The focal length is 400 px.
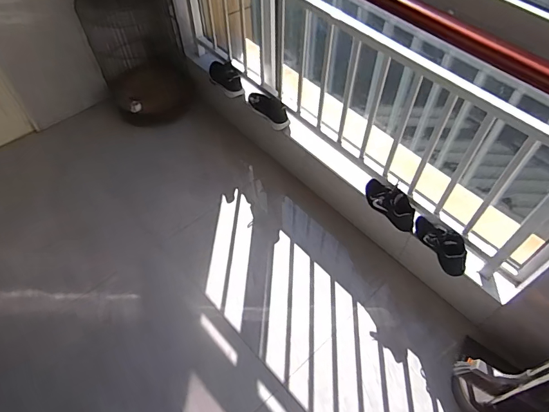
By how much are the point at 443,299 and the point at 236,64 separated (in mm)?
1483

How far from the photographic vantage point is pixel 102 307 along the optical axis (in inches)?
60.33

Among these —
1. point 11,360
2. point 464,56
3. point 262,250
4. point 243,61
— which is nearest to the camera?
point 464,56

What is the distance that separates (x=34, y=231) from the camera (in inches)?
69.22

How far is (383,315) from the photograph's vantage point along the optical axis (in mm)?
1508

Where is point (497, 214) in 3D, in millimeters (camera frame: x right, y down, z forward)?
(898, 32, 1550)

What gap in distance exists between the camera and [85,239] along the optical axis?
178.9 cm

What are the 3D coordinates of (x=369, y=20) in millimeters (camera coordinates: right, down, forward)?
(357, -698, 1480)

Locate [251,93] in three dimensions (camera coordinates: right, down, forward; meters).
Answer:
(-0.114, -0.568, 2.029)

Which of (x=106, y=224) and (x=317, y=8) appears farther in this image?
(x=106, y=224)

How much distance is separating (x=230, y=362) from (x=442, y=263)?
2.748ft

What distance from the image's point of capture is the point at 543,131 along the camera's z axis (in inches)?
38.30

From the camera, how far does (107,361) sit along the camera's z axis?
1.430 meters

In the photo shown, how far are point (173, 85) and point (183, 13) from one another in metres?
0.360

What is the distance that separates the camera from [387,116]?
5.675ft

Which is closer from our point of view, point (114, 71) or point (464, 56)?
point (464, 56)

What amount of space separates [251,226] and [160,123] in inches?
30.72

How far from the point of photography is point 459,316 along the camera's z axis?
1.494m

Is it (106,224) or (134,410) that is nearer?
(134,410)

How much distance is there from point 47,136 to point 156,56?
2.157ft

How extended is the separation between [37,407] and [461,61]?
1.738m

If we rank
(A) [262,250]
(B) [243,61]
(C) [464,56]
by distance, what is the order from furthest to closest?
(B) [243,61], (A) [262,250], (C) [464,56]

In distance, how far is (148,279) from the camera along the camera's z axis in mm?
1618
